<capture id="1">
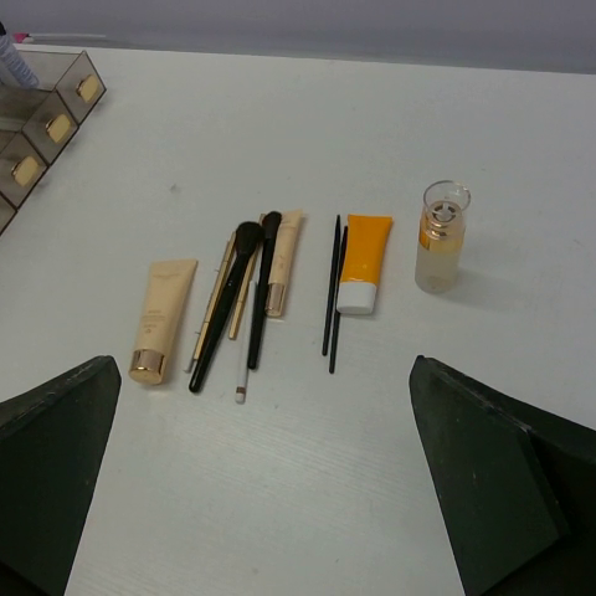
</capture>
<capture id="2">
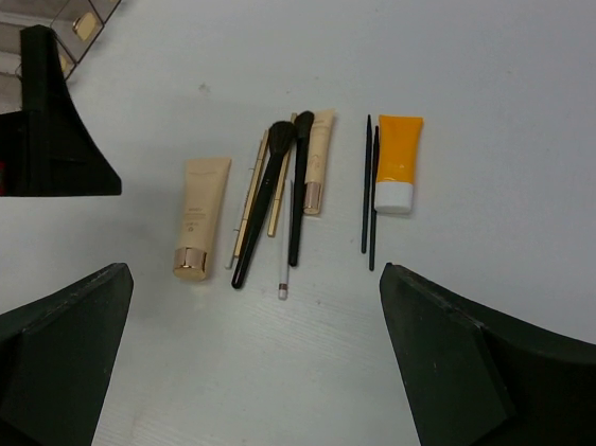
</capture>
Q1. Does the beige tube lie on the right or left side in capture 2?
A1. left

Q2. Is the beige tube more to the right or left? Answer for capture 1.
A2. left

